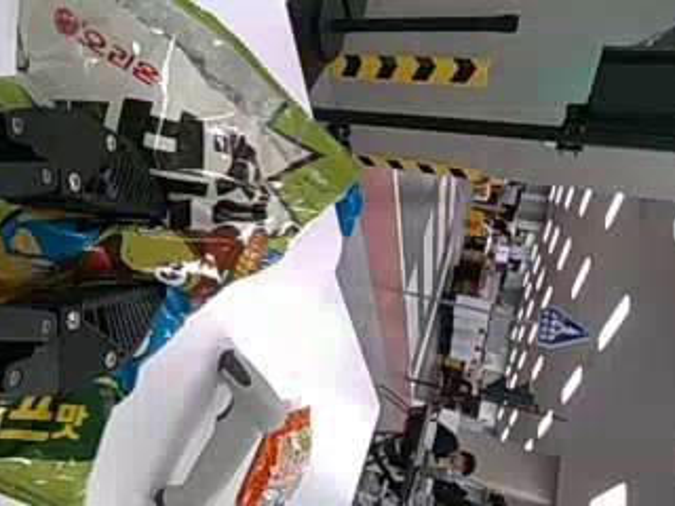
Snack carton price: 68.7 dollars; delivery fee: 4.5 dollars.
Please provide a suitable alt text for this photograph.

A sideways view from a robot's wrist shows black gripper fingers at a colourful snack package, with a large indoor hall in the background.

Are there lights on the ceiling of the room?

Yes, there are many lit lights on the ceiling.

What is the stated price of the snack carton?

68.7 dollars

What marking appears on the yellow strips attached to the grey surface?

Black chevrons

Which is more close to camera, the surface at (633, 353) or the surface at (125, 264)?

the surface at (125, 264)

At what distance from the camera does the orange bag at pixel (279, 464) appear? Don't use digits.

sixty centimetres

